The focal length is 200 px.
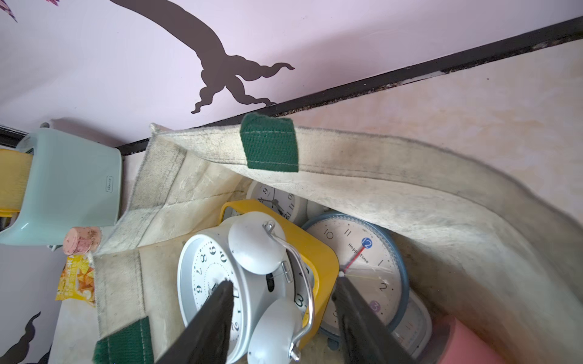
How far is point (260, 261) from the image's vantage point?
15.6 centimetres

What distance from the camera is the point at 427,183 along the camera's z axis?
4.57 inches

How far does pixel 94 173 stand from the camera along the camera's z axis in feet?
1.56

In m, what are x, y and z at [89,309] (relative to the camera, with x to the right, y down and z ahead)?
(-0.452, 0.291, 0.473)

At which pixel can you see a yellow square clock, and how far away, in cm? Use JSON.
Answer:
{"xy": [315, 249], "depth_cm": 20.9}

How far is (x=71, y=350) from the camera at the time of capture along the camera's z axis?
46.1 centimetres

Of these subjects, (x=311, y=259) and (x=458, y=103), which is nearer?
(x=311, y=259)

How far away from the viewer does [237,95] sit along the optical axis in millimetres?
414

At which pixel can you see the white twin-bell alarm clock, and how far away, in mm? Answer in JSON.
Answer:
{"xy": [252, 284], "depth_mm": 159}

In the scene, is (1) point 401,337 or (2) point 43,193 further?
(2) point 43,193

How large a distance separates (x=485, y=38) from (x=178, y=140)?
1.496 ft

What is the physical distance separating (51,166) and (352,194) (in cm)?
58.2

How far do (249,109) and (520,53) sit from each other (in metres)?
0.44

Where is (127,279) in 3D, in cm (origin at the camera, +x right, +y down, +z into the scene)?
(-13.2, 8.3, 17.2)

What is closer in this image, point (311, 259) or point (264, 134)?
point (264, 134)

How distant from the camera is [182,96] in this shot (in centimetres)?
41.6

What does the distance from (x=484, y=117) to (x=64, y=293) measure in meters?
0.85

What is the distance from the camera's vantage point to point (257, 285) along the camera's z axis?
162 millimetres

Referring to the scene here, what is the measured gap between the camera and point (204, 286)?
0.19 meters

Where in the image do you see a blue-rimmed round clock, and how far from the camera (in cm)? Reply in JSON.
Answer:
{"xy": [369, 261], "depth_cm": 21.5}
